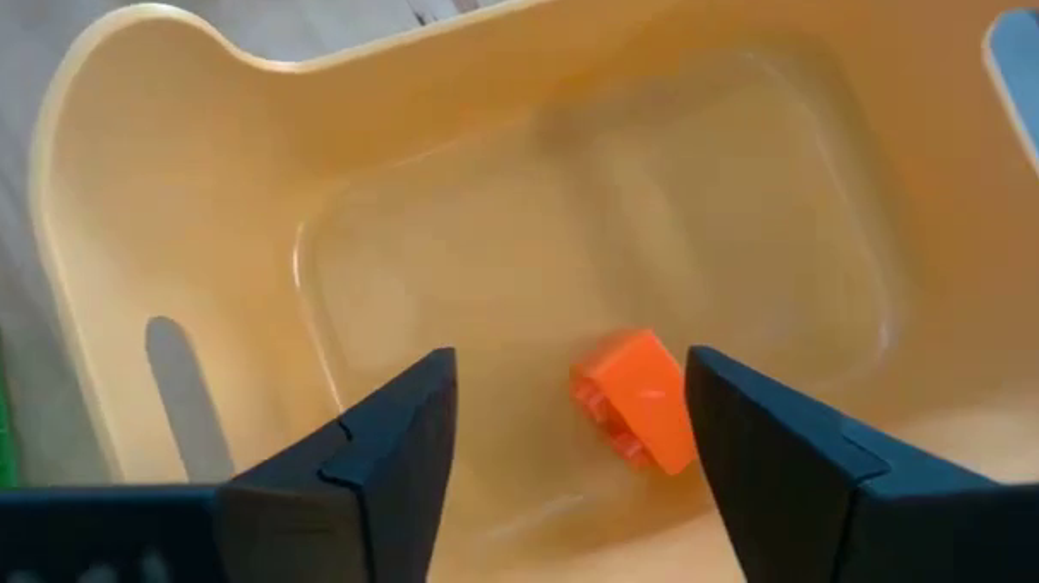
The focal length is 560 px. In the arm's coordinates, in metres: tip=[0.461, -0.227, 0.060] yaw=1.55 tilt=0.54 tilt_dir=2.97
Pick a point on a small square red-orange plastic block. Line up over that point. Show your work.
Small square red-orange plastic block: pixel (626, 378)
Spot straight below the gripper: (540, 371)
Gap right in the picture ≈ 0.018 m
Gap up in the picture ≈ -0.002 m
Picture right, in the arm's axes = (cos(yaw), sin(yaw)) = (cos(1.55), sin(1.55)) = (0.021, 1.000)
Picture up, in the arm's axes = (-sin(yaw), cos(yaw)) = (-1.000, 0.021)
Move = gap right × picture right + gap up × picture up = 0.018 × (0.021, 1.000) + (-0.002) × (-1.000, 0.021) = (0.002, 0.018) m
Target = tip + move = (0.461, -0.227) + (0.002, 0.018) = (0.463, -0.209) m
Length of the move = √(0.002² + 0.018²) = 0.018 m
Already lined up (within 0.02 m)? 0.018 < 0.02, so yes
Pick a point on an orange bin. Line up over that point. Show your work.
Orange bin: pixel (703, 155)
Spot straight below the gripper: (540, 371)
Gap right in the picture ≈ 0.054 m
Gap up in the picture ≈ 0.071 m
Picture right, in the arm's axes = (cos(yaw), sin(yaw)) = (cos(1.55), sin(1.55)) = (0.021, 1.000)
Picture up, in the arm's axes = (-sin(yaw), cos(yaw)) = (-1.000, 0.021)
Move = gap right × picture right + gap up × picture up = 0.054 × (0.021, 1.000) + 0.071 × (-1.000, 0.021) = (-0.070, 0.055) m
Target = tip + move = (0.461, -0.227) + (-0.070, 0.055) = (0.391, -0.172) m
Length of the move = √((-0.070)² + 0.055²) = 0.089 m
Already lined up (within 0.02 m)? 0.089 ≥ 0.02, so no
